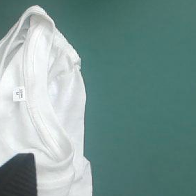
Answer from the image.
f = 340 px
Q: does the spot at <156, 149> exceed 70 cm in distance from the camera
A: no
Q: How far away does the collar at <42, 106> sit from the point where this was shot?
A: 38.2 cm
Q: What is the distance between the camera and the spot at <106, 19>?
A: 44.8 cm
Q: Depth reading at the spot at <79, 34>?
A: 43.5 cm
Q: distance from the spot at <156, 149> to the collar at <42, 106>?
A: 14.4 cm
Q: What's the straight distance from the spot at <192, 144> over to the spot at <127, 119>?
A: 8.7 cm
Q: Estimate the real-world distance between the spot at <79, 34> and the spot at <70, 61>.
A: 4.4 cm
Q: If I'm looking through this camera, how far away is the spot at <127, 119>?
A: 41.4 cm
